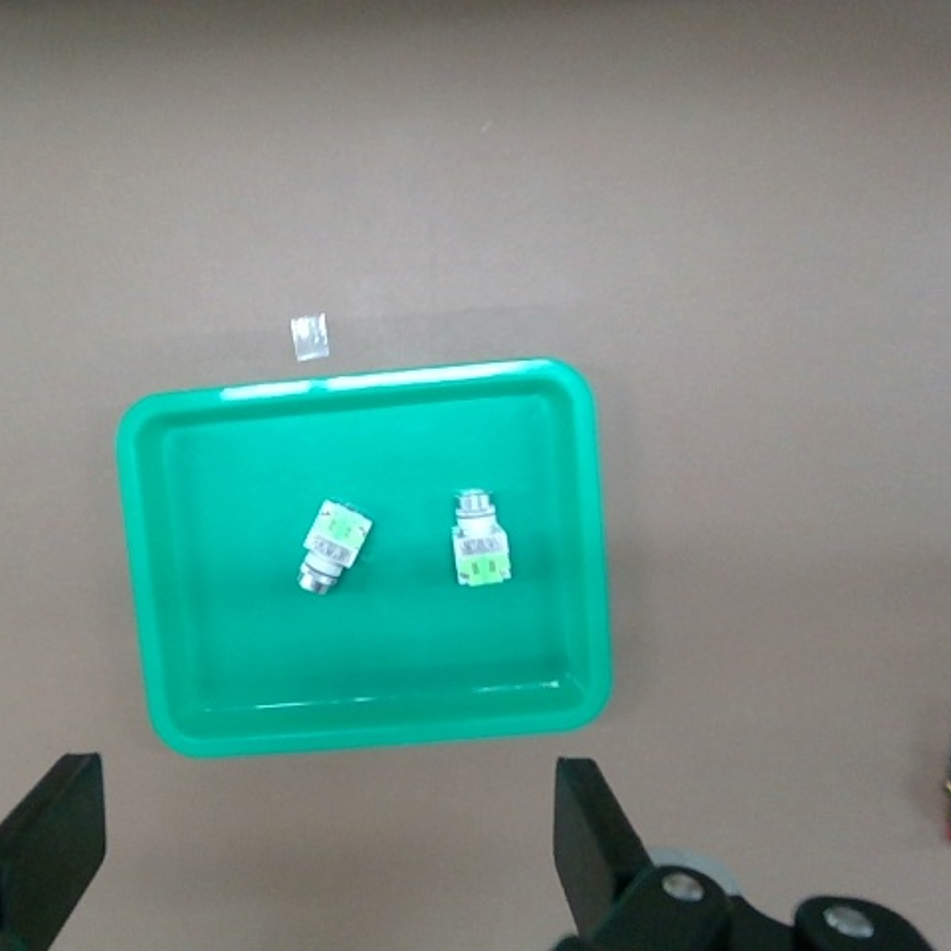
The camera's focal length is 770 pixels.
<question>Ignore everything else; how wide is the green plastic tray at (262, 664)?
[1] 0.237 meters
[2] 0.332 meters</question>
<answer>2</answer>
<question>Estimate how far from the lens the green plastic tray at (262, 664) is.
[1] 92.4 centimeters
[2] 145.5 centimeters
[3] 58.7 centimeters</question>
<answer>3</answer>
